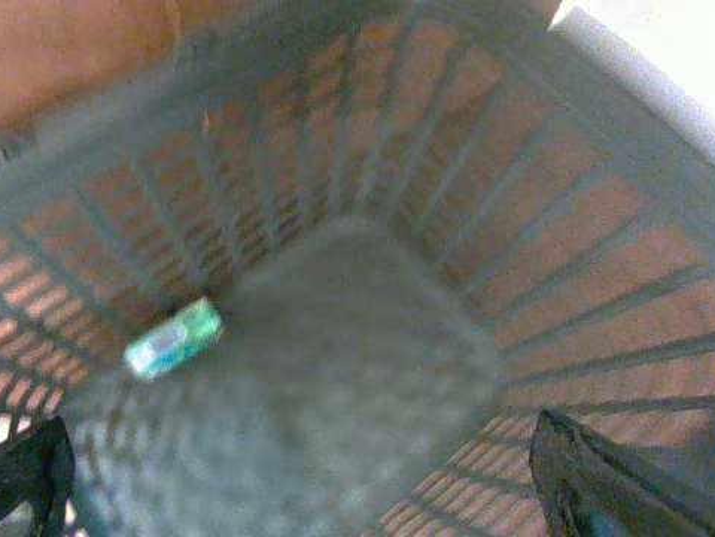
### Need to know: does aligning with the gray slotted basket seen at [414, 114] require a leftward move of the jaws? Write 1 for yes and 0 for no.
0

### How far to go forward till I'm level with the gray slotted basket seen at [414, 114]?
Still 28.4 centimeters.

